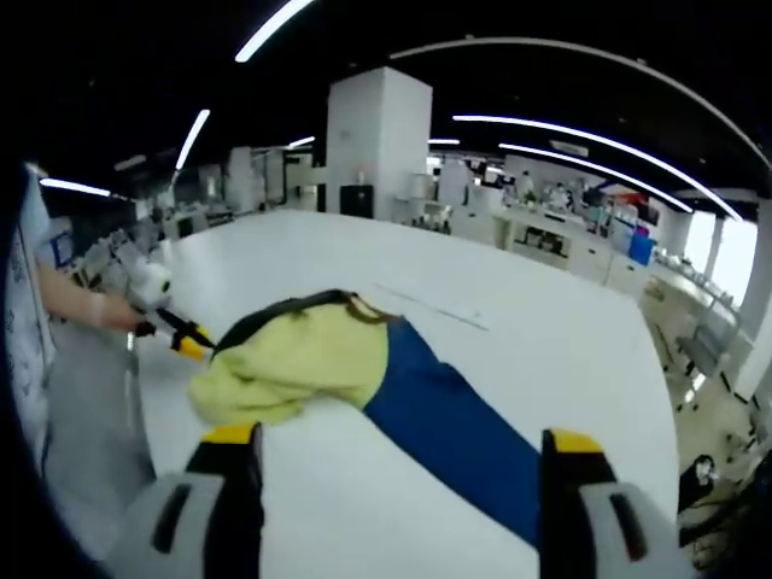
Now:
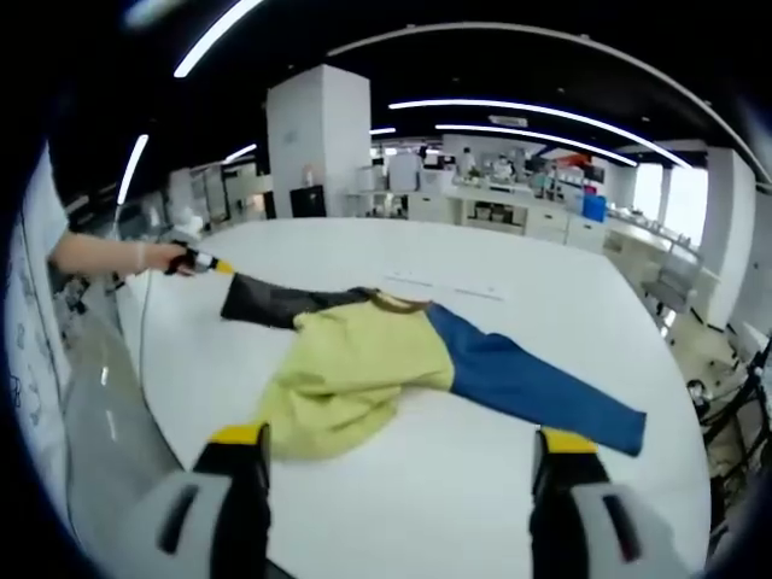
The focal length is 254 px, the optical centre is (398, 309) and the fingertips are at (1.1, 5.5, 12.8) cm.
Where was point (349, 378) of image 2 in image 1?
[277, 370]
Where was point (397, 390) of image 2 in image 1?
[309, 393]
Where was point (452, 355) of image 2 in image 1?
[387, 375]
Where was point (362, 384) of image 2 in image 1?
[285, 379]
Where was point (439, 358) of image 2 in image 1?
[371, 375]
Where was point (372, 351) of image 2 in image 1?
[312, 352]
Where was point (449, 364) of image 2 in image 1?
[377, 383]
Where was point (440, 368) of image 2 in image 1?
[365, 385]
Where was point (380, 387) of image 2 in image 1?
[299, 387]
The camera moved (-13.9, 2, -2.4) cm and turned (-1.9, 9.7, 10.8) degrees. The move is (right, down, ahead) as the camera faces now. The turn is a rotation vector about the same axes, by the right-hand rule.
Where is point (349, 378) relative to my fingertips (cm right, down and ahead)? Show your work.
Same point in image 1: (277, 370)
Lens distortion: too large to triangulate
Depth ≈ 29.5 cm
Right of the camera ≈ -5.9 cm
Down from the camera ≈ 8.4 cm
From the fingertips = (right, down, depth) − fingertips = (-5.9, 8.4, 29.5) − (1.1, 5.5, 12.8) = (-7.0, 2.9, 16.7) cm
Would the fingertips close on that exact spot? no
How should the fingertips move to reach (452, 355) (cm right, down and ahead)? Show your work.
Same point in image 1: (387, 375)
Lens distortion: small
With the camera's turn undone = (387, 375) rotated by (1.9, -9.7, -10.8) degrees = (356, 372)
Disparity in x = 356 − 452 = -96 px
Pixels from centre = 356 − 398 = -42 px
Depth = (focal length × move right − pixels from centre × move ahead) ÷ disparity = (254 × (-13.9) − (-42) × (-2.4)) ÷ (-96) = (-3530.6 − 100.8) ÷ (-96) = -3631.4 ÷ (-96) = 37.8 cm
Right of the camera ≈ 8.4 cm
Down from the camera ≈ 7.1 cm
From the fingertips = (right, down, depth) − fingertips = (8.4, 7.1, 37.8) − (1.1, 5.5, 12.8) = (7.3, 1.6, 25.0) cm
Would the fingertips close on that exact spot? no
